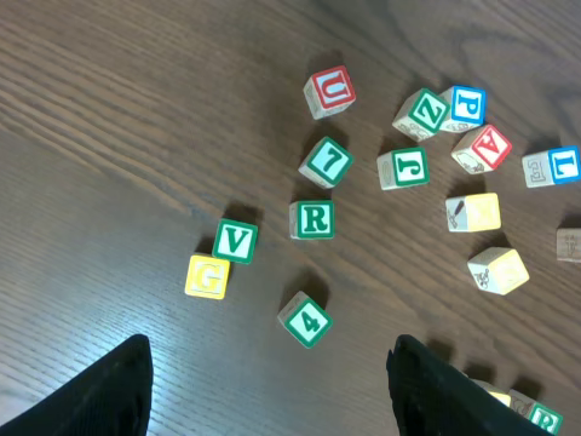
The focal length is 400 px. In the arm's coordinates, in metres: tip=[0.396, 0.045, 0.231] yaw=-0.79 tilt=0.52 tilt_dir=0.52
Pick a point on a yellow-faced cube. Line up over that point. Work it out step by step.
Yellow-faced cube: at (210, 270)
Going straight down, the gripper lands at: (225, 275)
Error right in the picture ~ -0.011 m
Error up in the picture ~ 0.003 m
Picture right, in the arm's axes = (cos(yaw), sin(yaw)) = (cos(-0.79), sin(-0.79)) = (0.704, -0.710)
Picture up, in the arm's axes = (-sin(yaw), cos(yaw)) = (0.710, 0.704)
Move = error right * picture right + error up * picture up = -0.011 * (0.704, -0.710) + 0.003 * (0.710, 0.704) = (-0.006, 0.010) m
New position = tip + move = (0.396, 0.045) + (-0.006, 0.010) = (0.390, 0.055) m
Length of the move = sqrt((-0.006)**2 + 0.010**2) = 0.012 m
Already lined up (within 0.02 m)? 0.012 < 0.02, so yes
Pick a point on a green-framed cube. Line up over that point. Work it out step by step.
Green-framed cube: at (236, 234)
Going straight down, the gripper lands at: (225, 275)
Error right in the picture ~ 0.008 m
Error up in the picture ~ 0.031 m
Picture right, in the arm's axes = (cos(yaw), sin(yaw)) = (cos(-0.79), sin(-0.79)) = (0.704, -0.710)
Picture up, in the arm's axes = (-sin(yaw), cos(yaw)) = (0.710, 0.704)
Move = error right * picture right + error up * picture up = 0.008 * (0.704, -0.710) + 0.031 * (0.710, 0.704) = (0.028, 0.016) m
New position = tip + move = (0.396, 0.045) + (0.028, 0.016) = (0.424, 0.061) m
Length of the move = sqrt(0.028**2 + 0.016**2) = 0.032 m
Already lined up (within 0.02 m)? 0.032 >= 0.02, so no
